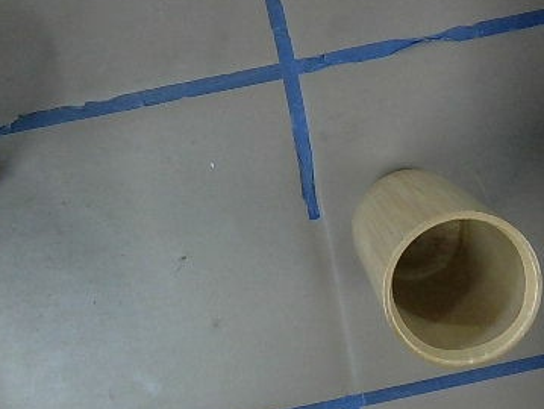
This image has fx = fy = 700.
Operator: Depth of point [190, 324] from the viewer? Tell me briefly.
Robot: Measured from the camera, point [190, 324] is 487 mm away.
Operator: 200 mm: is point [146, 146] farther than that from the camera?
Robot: yep
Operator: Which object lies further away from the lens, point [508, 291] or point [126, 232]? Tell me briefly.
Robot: Between point [508, 291] and point [126, 232], the more distant from the lens is point [126, 232].
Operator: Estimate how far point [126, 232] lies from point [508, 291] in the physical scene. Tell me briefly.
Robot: Straight-line distance, point [508, 291] to point [126, 232]: 246 mm.
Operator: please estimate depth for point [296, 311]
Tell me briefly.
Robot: Relative to the camera, point [296, 311] sits at a depth of 485 mm.
